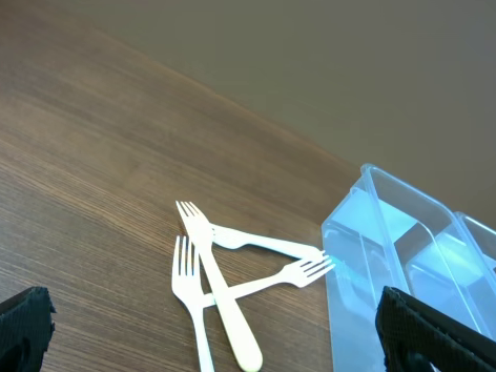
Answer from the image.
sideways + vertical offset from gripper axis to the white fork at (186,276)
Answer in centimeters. left: 2.5 / down: 12.7
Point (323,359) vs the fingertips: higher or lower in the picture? lower
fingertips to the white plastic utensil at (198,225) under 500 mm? yes
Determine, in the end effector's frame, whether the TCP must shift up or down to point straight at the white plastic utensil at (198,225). down
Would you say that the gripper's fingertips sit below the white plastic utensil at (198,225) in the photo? yes
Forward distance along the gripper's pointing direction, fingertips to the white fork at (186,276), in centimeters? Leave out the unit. 15.5
